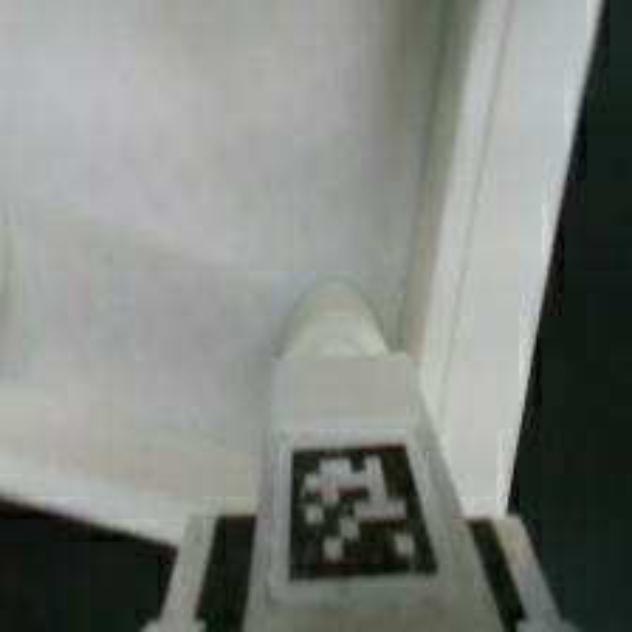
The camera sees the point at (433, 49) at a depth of 0.128 meters.
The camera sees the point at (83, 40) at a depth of 0.124 meters.
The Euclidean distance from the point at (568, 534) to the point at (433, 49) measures 0.105 meters.
